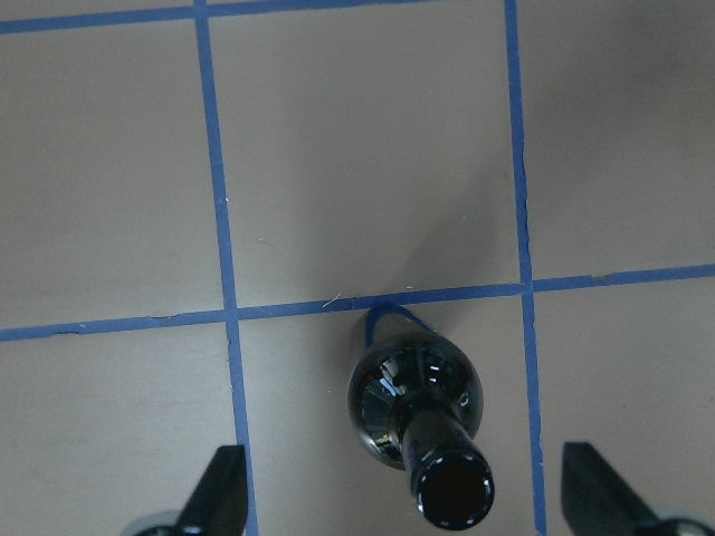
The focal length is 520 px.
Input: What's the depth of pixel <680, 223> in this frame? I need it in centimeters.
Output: approx. 42.4 cm
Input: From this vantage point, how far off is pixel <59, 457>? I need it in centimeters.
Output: approx. 42.1 cm
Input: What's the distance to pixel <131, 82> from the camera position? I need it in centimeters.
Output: approx. 40.5 cm
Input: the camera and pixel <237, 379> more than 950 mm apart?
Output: no
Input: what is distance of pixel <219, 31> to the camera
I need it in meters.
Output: approx. 0.405 m
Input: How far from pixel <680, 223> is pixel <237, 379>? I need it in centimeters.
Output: approx. 38.6 cm
